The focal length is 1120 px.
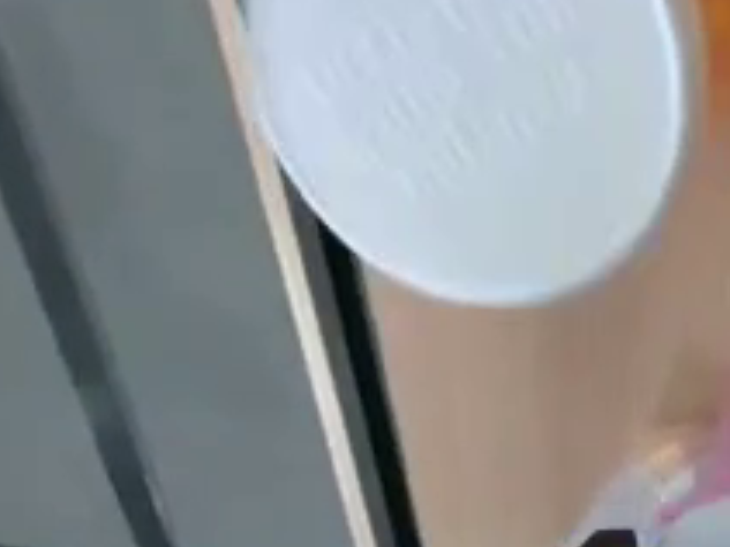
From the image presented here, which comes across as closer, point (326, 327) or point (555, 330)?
point (555, 330)

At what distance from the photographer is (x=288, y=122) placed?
0.118 m

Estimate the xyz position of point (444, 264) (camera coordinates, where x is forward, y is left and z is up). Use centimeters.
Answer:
(11.4, -0.8, 0.1)

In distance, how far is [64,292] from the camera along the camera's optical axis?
165.5 centimetres

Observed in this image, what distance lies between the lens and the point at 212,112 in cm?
138.6

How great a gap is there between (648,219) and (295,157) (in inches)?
1.45

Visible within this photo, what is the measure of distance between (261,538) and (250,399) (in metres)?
0.243

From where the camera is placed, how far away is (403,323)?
210mm

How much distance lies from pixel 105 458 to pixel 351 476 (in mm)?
1557

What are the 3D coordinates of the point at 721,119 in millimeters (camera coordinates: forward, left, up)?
(162, -52, 23)

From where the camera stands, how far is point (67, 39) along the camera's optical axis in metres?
1.455

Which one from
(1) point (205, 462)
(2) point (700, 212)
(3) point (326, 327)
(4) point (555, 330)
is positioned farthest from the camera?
(1) point (205, 462)

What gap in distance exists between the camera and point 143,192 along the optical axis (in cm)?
149.3

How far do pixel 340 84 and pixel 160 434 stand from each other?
161.3 centimetres

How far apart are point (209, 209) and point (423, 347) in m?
1.259

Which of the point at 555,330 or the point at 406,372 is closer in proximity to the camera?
the point at 555,330

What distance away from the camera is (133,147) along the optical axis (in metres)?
1.472

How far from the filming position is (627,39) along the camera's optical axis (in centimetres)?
9.6

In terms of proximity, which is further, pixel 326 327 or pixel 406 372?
pixel 326 327

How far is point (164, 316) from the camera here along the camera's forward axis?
1575mm

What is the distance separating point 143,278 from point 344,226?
1.467 meters

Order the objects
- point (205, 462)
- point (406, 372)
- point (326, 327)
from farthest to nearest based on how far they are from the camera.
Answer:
1. point (205, 462)
2. point (326, 327)
3. point (406, 372)

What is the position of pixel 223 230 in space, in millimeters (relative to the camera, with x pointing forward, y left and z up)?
(1453, 160, 49)
